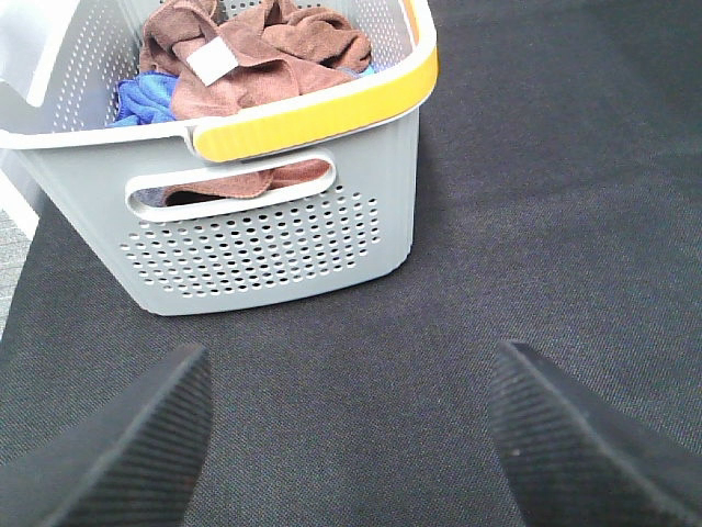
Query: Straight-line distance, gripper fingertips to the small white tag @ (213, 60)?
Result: About 38.7 centimetres straight-line.
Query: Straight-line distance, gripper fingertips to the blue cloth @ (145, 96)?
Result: About 43.8 centimetres straight-line.
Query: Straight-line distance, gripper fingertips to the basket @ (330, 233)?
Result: About 25.7 centimetres straight-line.
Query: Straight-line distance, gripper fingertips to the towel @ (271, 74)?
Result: About 38.2 centimetres straight-line.
